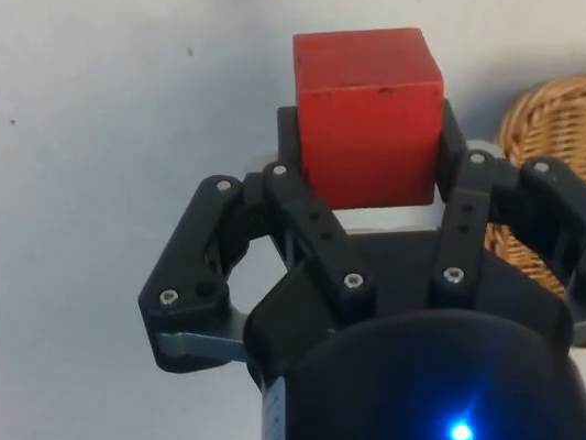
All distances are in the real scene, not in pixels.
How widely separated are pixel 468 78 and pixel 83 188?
0.802 feet

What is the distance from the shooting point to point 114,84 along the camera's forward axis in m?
0.381

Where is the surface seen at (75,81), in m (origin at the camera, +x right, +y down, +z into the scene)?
(-0.123, -0.078, 0.379)

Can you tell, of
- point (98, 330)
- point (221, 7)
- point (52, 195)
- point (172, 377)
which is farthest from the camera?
point (172, 377)

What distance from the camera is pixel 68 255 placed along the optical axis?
1.491ft

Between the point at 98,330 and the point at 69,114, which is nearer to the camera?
the point at 69,114

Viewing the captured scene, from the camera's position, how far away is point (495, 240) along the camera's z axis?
0.391 metres

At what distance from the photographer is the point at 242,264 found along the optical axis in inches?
18.39

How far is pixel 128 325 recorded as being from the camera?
0.497 meters

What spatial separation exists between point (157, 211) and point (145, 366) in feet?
0.504

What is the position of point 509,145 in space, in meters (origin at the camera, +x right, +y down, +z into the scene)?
(0.110, -0.038, 0.343)

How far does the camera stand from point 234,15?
36.1cm

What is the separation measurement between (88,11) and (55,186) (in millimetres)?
118

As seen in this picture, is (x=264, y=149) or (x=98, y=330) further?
(x=98, y=330)

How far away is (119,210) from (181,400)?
0.198 m

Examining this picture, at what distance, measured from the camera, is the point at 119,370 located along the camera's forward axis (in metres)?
0.527

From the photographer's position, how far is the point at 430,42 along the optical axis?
1.234 feet

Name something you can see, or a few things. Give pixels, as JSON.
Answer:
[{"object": "red block", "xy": [369, 114]}]
